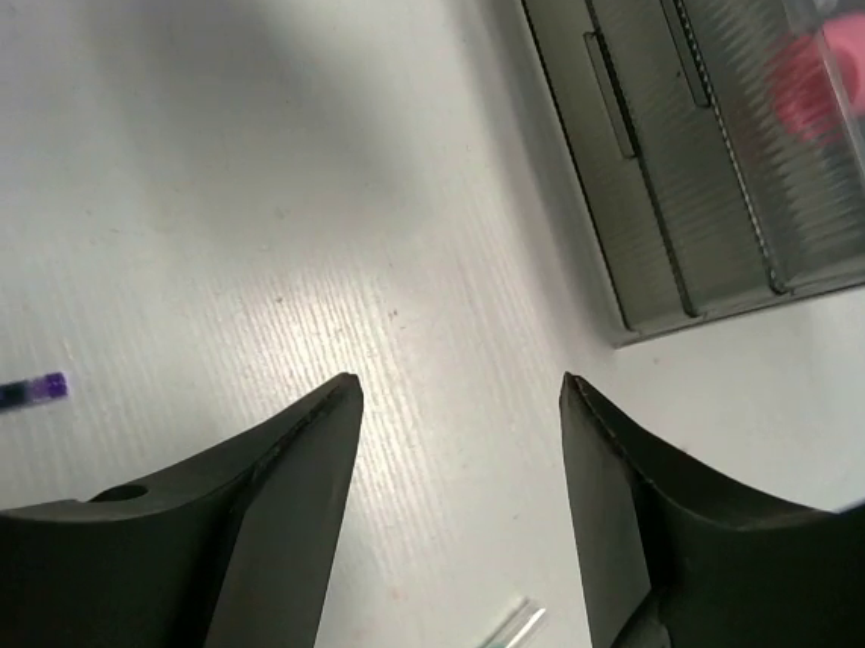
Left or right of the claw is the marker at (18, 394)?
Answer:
left
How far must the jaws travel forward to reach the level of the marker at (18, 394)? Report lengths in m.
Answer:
0.035 meters
